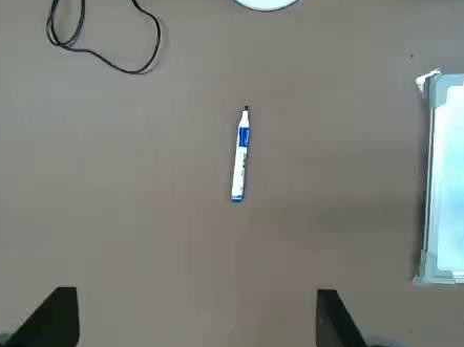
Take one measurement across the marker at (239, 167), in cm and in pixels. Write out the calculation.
Physical size: about 13.7 cm
Endpoints: (237, 202), (245, 106)
Size in pixels = sqrt((245 - 237)^2 + (202 - 106)^2) = 96 px
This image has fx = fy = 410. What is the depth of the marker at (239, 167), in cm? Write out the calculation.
Depth = focal length * physical size / size in pixels = 410 * 13.7 / 96 = 58.5 cm
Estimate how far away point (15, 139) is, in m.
0.603
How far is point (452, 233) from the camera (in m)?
0.578
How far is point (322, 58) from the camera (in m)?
0.570
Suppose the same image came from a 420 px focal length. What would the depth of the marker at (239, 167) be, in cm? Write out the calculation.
Depth = focal length * physical size / size in pixels = 420 * 13.7 / 96 = 59.9 cm
